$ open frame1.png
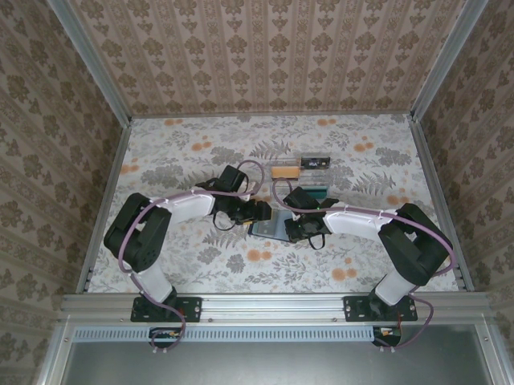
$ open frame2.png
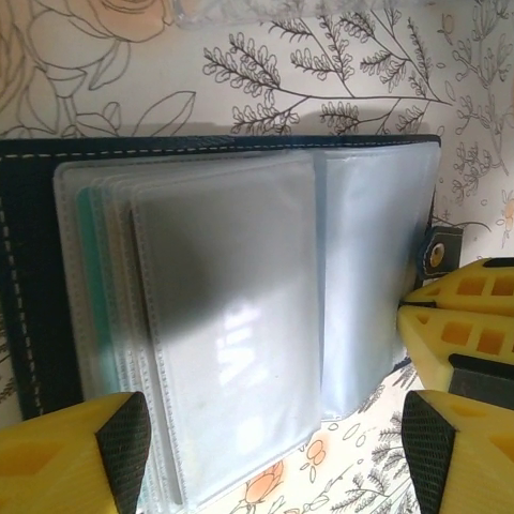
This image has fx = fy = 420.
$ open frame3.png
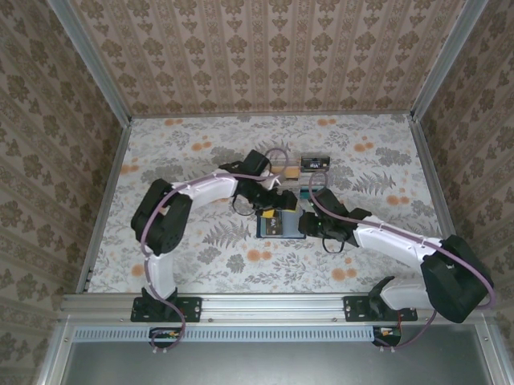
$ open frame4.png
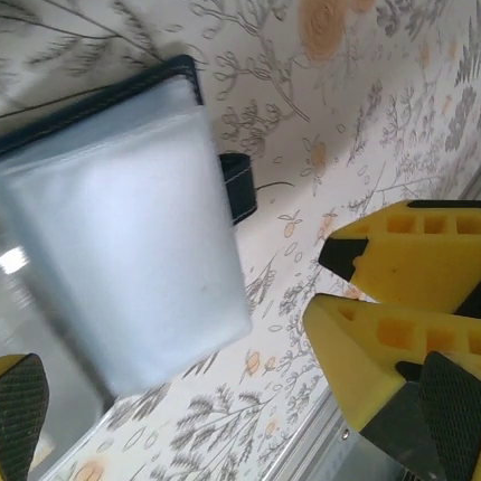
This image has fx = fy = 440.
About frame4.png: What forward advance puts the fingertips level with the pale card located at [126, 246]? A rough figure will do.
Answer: 4 cm
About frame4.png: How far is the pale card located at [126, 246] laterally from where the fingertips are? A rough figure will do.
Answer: left by 3 cm
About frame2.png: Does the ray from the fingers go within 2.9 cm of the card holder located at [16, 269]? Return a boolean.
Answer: false
